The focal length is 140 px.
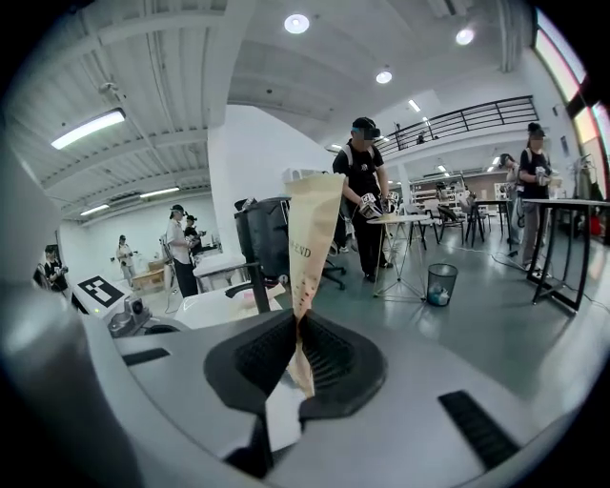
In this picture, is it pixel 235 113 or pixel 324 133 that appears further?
pixel 324 133

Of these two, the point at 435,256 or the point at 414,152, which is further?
the point at 414,152

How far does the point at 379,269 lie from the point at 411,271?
36.7 cm

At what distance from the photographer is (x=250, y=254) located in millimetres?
1915

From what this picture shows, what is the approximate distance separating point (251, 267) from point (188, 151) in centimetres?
345.4

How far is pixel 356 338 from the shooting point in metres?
0.06

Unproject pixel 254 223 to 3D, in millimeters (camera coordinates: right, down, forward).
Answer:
(-613, -217, 1695)

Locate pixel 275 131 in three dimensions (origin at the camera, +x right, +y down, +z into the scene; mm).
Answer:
(-654, -2539, 2817)

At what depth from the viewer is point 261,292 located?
16.21 inches

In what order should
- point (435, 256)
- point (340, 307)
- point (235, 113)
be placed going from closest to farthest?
point (340, 307) → point (435, 256) → point (235, 113)

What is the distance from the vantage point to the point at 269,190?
9.210 ft

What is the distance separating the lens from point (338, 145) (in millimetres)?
7253

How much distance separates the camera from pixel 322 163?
11.498 feet

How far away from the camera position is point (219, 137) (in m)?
1.61

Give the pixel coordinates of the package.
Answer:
(310, 233)

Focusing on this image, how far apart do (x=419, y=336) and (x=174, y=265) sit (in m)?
2.80

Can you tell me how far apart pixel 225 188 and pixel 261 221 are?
2.580 ft

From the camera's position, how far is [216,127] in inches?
61.23
